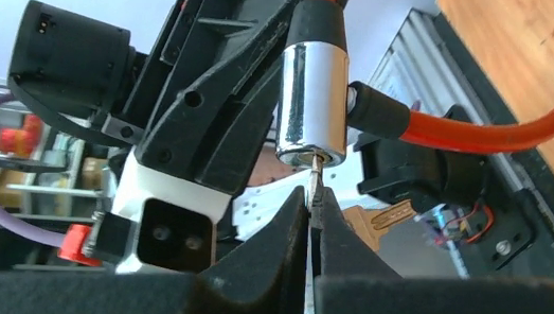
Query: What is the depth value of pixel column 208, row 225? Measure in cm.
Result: 25.9 cm
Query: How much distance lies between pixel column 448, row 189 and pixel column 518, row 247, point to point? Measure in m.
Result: 0.088 m
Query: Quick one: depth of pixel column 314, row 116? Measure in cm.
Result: 14.6 cm
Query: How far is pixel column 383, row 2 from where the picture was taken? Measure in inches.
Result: 26.4 in
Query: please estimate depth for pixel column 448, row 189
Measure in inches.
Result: 17.7 in
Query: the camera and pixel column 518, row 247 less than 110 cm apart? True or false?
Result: True
